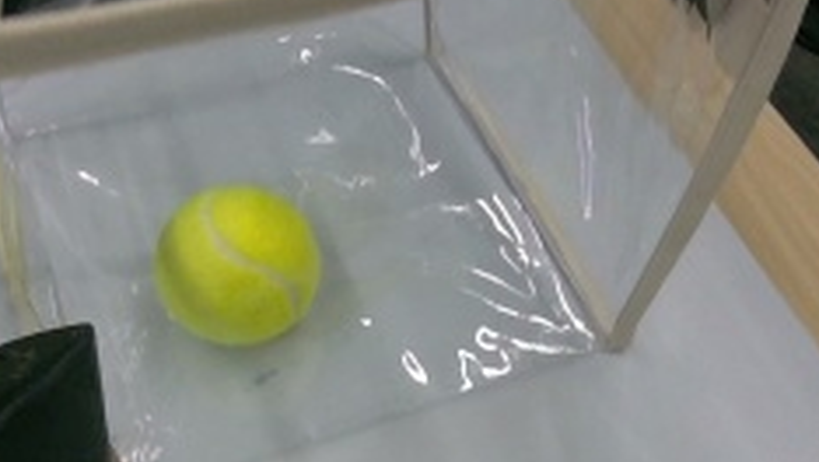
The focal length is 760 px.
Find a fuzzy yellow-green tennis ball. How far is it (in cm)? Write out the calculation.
Position in the image: (236, 264)
Edge pixels: (155, 266), (320, 266)
Size in the image = 320 - 155 = 165 px
Physical size ≈ 6.3 cm
Distance from the camera = focal length * physical size / size in the image = 760 * 6.3 / 165 = 29.0 cm
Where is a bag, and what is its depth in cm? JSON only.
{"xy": [474, 61], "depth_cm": 43.4}
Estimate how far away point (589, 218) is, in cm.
38.3
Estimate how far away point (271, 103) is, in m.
0.407
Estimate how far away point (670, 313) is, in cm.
36.2
